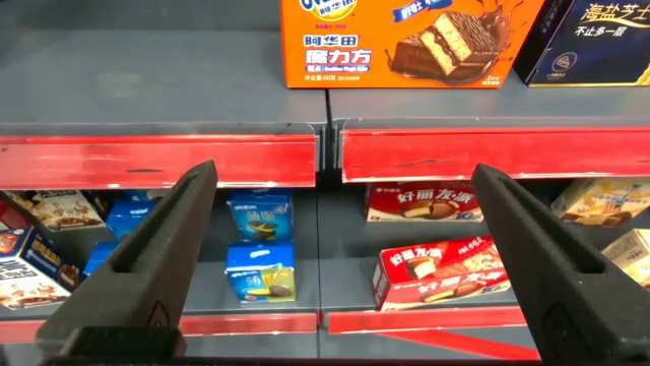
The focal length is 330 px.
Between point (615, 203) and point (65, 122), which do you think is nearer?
point (65, 122)

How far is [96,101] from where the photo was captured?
0.256 meters

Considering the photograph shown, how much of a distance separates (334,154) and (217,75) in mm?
122

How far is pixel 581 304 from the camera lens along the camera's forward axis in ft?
0.232

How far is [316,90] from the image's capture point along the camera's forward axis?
0.267 m

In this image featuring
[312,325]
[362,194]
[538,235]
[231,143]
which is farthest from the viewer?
[362,194]

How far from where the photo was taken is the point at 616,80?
26.7cm

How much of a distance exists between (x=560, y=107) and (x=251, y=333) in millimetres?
551

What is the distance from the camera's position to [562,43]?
9.55 inches

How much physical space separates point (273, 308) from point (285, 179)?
1.228 ft

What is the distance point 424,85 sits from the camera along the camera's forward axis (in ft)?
0.867

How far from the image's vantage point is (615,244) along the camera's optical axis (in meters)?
0.537

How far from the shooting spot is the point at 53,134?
234 mm

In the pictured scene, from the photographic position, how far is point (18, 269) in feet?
1.516

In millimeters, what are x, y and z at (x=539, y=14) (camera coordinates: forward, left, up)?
(247, -162, 126)

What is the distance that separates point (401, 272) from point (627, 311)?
1.429ft

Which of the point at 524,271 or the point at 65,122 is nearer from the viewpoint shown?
the point at 524,271

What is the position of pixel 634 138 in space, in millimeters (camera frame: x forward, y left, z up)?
(247, -232, 33)

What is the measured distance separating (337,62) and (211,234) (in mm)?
482

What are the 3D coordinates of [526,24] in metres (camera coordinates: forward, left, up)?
(0.227, -0.139, 0.109)

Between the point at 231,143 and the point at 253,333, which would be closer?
the point at 231,143

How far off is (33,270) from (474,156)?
590 millimetres

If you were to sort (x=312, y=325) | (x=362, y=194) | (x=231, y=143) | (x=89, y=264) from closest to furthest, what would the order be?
(x=231, y=143), (x=89, y=264), (x=312, y=325), (x=362, y=194)
